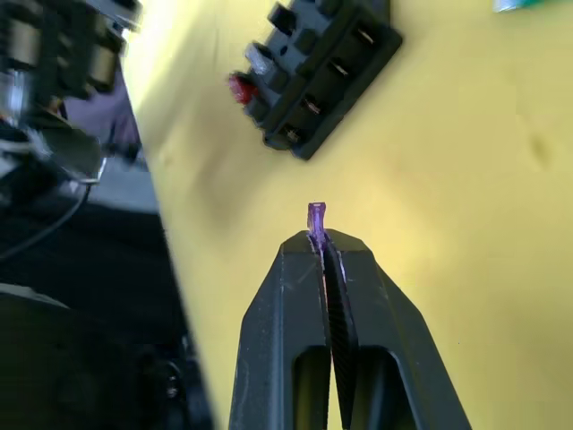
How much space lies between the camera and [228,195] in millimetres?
208

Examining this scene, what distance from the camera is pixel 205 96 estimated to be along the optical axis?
0.842 ft

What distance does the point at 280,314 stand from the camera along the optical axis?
0.063 metres

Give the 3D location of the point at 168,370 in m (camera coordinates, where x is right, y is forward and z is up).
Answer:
(-0.096, 0.280, -0.128)

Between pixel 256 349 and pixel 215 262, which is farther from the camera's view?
pixel 215 262

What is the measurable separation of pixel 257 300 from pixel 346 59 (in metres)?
0.105

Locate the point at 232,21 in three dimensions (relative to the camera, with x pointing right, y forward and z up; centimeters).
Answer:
(-3.9, 24.5, 13.4)

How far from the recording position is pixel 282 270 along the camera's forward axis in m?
0.073

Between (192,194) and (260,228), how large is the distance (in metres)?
0.085

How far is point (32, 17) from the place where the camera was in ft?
0.557

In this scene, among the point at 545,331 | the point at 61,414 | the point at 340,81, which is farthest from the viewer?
the point at 61,414

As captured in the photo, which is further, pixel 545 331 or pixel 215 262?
pixel 215 262

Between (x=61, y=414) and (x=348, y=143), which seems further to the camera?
(x=61, y=414)

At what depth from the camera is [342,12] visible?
0.126m

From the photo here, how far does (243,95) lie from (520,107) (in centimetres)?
10.1

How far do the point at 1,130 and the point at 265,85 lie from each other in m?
0.152

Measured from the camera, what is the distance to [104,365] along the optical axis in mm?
232

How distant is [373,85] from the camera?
0.144 metres

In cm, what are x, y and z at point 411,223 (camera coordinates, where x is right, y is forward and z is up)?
(4.2, 11.9, -0.4)

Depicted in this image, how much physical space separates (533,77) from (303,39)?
0.075 m

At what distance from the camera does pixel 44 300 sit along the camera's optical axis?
240 millimetres

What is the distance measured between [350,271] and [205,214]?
0.542 ft

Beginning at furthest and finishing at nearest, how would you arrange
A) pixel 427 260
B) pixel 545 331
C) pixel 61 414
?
pixel 61 414 > pixel 427 260 > pixel 545 331
